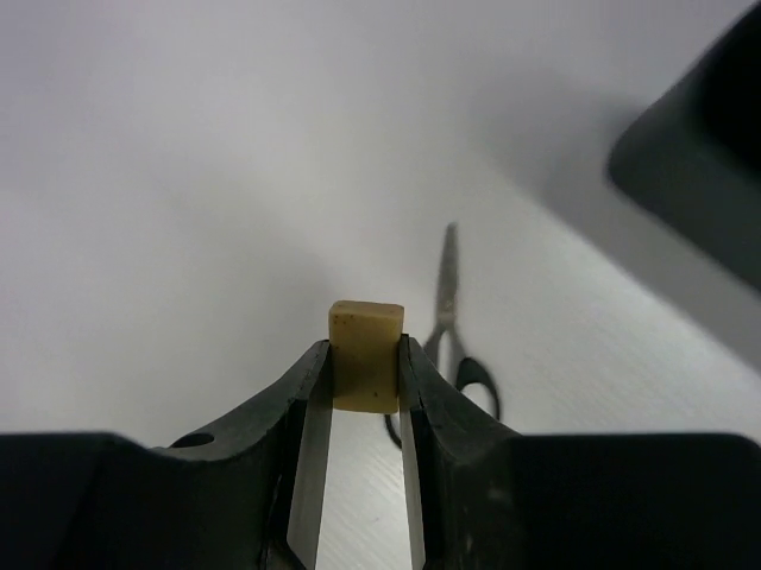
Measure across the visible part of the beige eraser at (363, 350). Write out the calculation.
Physical size ~ 3.4 cm
Opposite edges: (360, 411), (367, 301)
Size in the image = sqrt((367 - 360)**2 + (411 - 301)**2) = 110 px
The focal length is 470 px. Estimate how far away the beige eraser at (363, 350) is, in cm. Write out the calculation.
Distance = focal length * physical size / size in the image = 470 * 3.4 / 110 = 14.5 cm
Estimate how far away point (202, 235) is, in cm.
24.4
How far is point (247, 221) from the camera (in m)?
0.239
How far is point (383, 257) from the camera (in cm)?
22.8
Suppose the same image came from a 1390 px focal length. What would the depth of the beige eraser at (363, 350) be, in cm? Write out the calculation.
Distance = focal length * physical size / size in the image = 1390 * 3.4 / 110 = 43.0 cm
